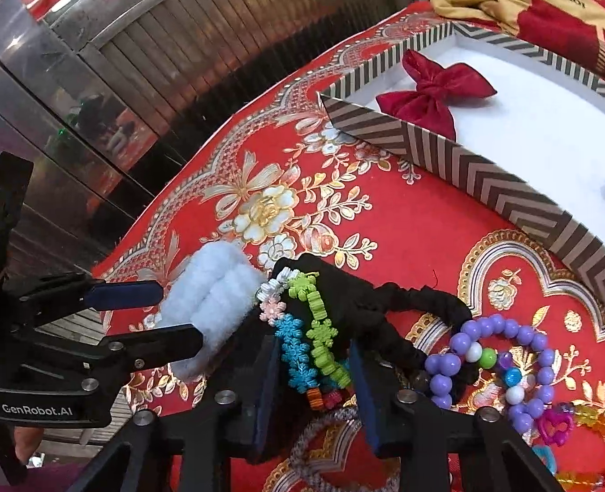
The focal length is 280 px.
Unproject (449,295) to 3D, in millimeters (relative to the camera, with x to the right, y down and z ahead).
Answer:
(69, 22, 115)

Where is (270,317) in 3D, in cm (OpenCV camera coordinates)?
(-1.5, 3.2, 12.1)

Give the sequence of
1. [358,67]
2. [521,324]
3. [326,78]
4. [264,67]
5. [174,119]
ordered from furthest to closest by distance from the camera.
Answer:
[264,67] > [174,119] > [326,78] > [358,67] > [521,324]

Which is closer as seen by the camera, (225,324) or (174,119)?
(225,324)

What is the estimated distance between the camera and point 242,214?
0.697 ft

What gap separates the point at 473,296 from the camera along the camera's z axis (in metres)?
0.12

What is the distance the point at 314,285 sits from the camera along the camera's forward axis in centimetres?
12.1

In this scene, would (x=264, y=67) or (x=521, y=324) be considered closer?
(x=521, y=324)

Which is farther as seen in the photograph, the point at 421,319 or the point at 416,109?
the point at 416,109

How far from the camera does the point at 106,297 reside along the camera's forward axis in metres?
0.15

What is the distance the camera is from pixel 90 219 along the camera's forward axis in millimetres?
329

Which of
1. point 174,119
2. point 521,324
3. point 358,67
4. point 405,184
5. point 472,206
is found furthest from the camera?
point 174,119

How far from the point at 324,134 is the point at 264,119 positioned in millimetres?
92

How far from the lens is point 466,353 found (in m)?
0.10

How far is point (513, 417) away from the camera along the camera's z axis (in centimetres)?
7.6

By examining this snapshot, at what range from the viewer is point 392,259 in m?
0.15

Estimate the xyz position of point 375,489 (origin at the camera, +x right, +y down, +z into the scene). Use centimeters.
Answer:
(3.5, 11.4, 9.0)

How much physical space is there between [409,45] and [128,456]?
338mm

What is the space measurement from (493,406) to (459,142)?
168 mm

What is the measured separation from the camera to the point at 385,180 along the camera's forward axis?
0.17m

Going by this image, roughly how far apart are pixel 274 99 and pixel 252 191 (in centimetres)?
15.0

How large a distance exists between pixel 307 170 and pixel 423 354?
155mm

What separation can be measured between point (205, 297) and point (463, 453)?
0.14 m
